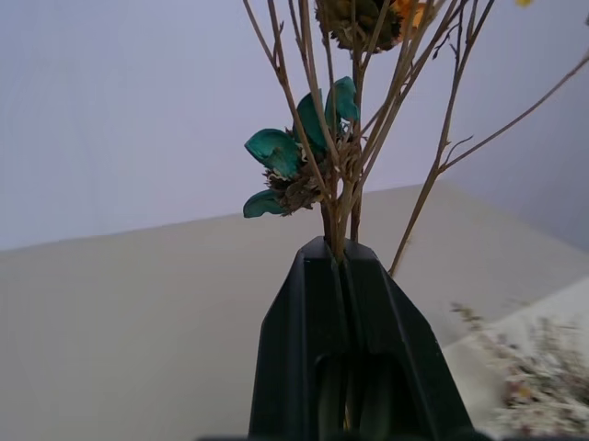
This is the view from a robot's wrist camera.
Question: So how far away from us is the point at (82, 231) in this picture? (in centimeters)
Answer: 56 centimeters

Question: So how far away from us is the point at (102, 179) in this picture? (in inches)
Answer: 21 inches

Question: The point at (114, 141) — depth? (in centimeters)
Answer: 53 centimeters

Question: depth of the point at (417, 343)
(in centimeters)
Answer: 7 centimeters

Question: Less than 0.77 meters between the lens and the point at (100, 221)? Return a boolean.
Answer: true

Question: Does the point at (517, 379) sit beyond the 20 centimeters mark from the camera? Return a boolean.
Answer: true

